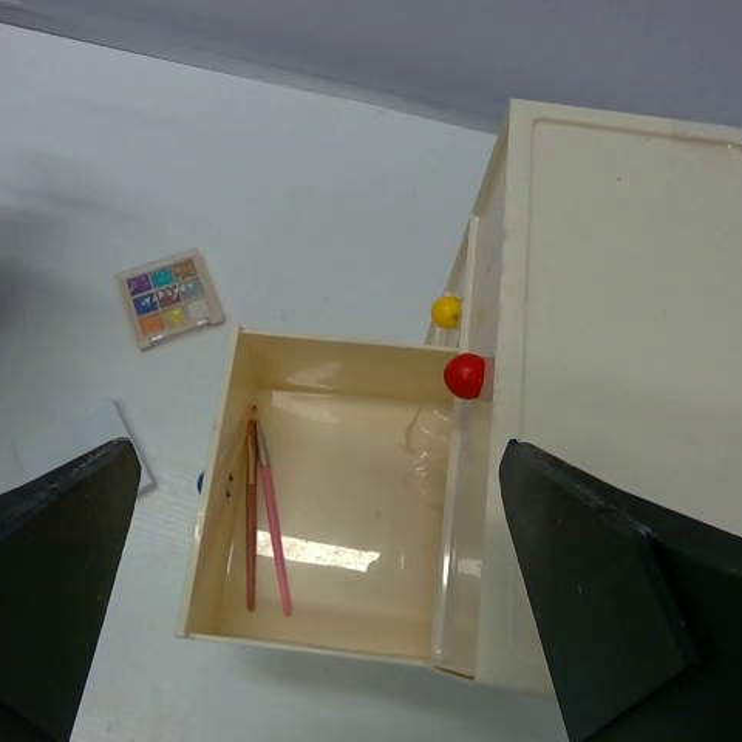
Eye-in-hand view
Q: Seen from the wrist camera, is moving the yellow knob at column 445, row 313 toward the pink pencil at column 263, row 449 a move to the right or to the left? Return JSON.
A: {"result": "left"}
Q: Is the pink pencil at column 263, row 449 located up or down from the yellow knob at column 445, row 313, as seen in the picture? Return JSON.
A: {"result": "down"}
